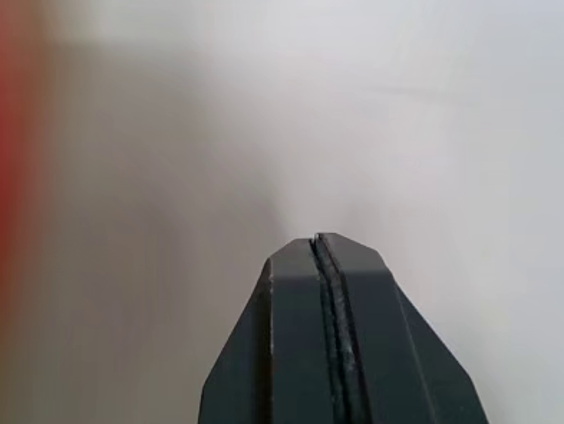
Does the surface at (250,315) or the surface at (307,190) sit farther from the camera? -> The surface at (307,190).
What is the distance between the camera and the surface at (238,108)? -> Roughly 6.2 inches.
Could you estimate how far the surface at (335,384) is from the camera? -> Roughly 2.4 inches.
Using depth, how far is the surface at (250,315) from the surface at (237,355)? -> Roughly 0.3 inches.
Estimate how far from the lens the surface at (389,384) is. -> Roughly 2.4 inches.
Find the distance between the surface at (296,375) and the camera. -> Roughly 2.4 inches.
In this picture, how far from the camera is the surface at (237,355)? -> Roughly 2.6 inches.
